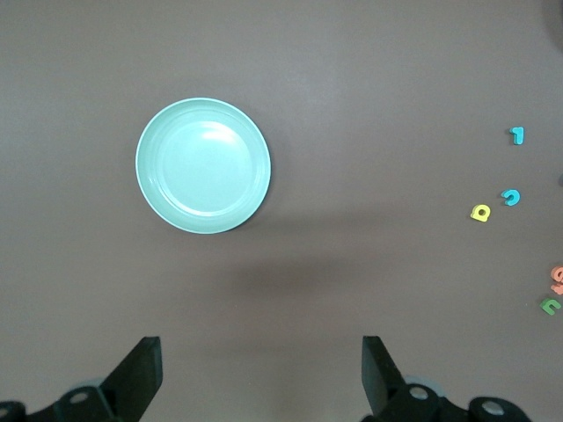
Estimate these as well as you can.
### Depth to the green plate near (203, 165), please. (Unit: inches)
20.3 inches

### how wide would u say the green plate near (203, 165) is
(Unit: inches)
7.9 inches

